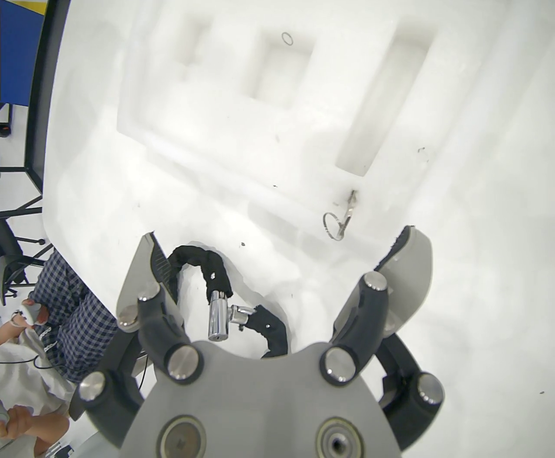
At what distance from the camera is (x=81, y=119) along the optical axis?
31.7 cm

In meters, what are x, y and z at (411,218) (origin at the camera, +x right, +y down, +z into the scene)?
(0.093, 0.000, 0.133)

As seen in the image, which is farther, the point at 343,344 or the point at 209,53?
the point at 209,53

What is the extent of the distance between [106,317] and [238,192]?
0.606 meters

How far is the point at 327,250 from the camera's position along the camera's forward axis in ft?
0.660

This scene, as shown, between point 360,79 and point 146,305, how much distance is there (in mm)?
180

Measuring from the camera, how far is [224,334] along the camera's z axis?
0.187 metres

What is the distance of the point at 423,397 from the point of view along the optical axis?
2.30 inches

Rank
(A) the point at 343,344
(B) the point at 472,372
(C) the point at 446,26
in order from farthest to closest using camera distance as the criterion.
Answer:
(B) the point at 472,372
(C) the point at 446,26
(A) the point at 343,344

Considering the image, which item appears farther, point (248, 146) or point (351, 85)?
point (248, 146)

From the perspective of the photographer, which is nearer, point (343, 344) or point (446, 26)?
point (343, 344)

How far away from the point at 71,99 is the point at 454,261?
56.0 centimetres

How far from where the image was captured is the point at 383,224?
142 millimetres

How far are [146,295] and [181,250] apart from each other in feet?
0.575

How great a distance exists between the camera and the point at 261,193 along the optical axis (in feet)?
0.578

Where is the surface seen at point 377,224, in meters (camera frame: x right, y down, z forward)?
(0.074, 0.004, 0.143)

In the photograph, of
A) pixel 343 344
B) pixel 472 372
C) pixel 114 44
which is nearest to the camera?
pixel 343 344

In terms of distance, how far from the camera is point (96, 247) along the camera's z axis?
355mm

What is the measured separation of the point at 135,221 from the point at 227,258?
16.1cm

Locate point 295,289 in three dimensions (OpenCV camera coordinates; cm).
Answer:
(2.5, 7.7, 22.1)

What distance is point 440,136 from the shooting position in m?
0.123

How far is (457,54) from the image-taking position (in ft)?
0.372

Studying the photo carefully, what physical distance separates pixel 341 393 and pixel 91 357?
0.832 meters
